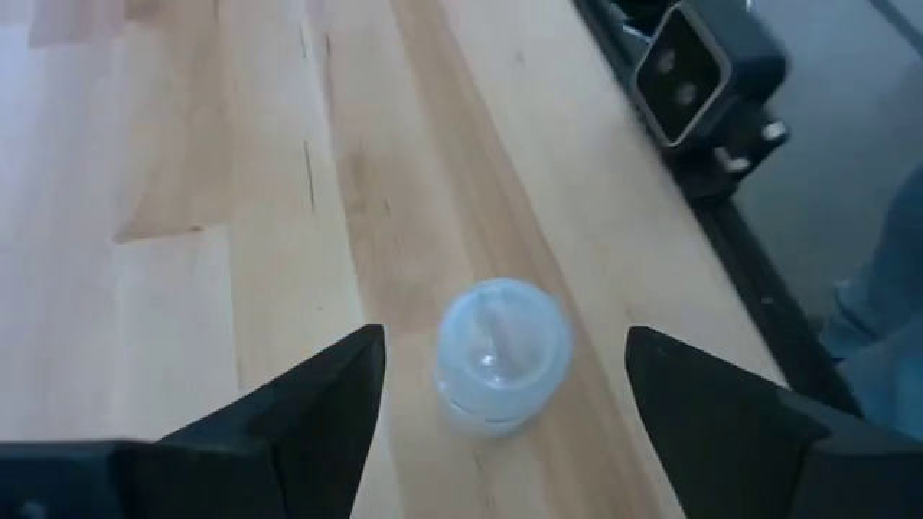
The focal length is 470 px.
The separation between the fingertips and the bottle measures 0.8 cm.
